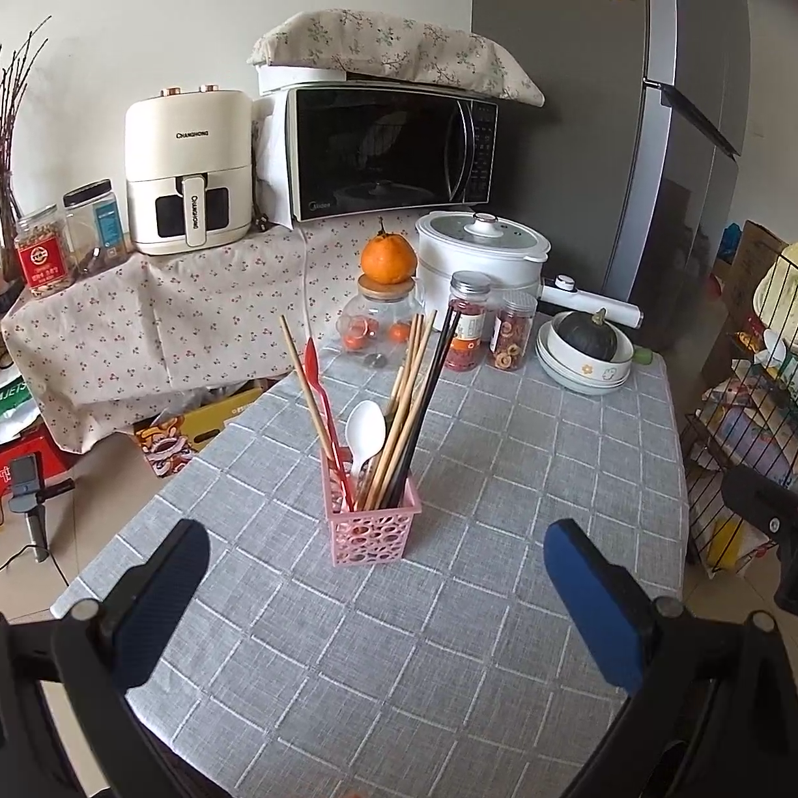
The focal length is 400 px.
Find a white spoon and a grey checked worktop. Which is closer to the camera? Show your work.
White spoon: pixel (364, 427), depth ≈ 34.5 cm
Grey checked worktop: pixel (458, 651), depth ≈ 30.8 cm
Compare the depths: 30.8 < 34.5
Answer: grey checked worktop
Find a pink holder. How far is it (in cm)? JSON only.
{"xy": [371, 528], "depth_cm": 32.7}
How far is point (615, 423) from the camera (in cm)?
53.1
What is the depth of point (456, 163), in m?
0.70
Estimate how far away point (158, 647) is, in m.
0.07
